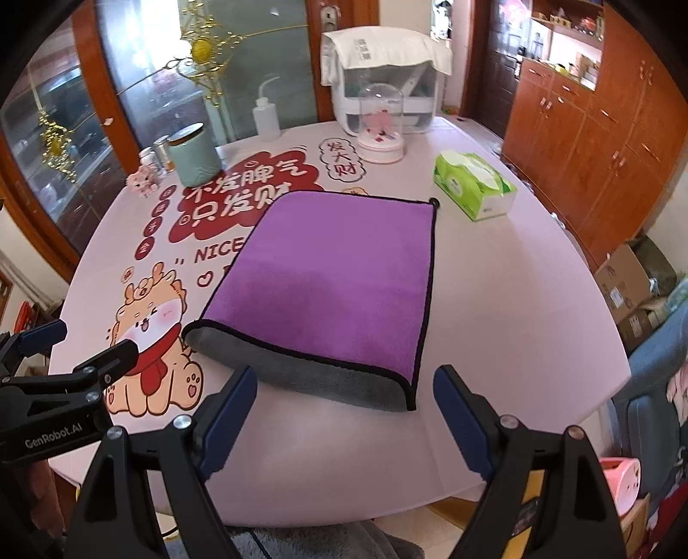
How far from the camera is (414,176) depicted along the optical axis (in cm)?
48.2

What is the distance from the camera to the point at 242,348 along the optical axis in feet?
0.950

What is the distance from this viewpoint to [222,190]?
1.644 ft

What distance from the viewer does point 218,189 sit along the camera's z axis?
19.83 inches

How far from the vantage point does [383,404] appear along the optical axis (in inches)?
9.79

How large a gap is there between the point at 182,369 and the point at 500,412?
1.318 feet

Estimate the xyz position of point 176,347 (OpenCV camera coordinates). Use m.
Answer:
(-0.237, 0.072, 0.311)

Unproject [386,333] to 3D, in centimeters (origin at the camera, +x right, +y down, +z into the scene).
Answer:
(4.9, 4.4, 30.6)

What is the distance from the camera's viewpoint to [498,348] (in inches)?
11.34

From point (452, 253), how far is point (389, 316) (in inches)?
5.89

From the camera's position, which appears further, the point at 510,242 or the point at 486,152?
the point at 486,152

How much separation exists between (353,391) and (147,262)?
17.62 inches

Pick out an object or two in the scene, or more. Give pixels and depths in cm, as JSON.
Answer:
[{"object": "towel", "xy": [336, 275], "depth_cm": 35.3}]

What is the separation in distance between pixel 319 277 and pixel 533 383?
0.322m

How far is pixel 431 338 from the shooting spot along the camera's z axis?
303 millimetres

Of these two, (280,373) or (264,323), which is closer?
(280,373)

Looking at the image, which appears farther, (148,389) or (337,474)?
(148,389)

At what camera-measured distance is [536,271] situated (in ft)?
1.136
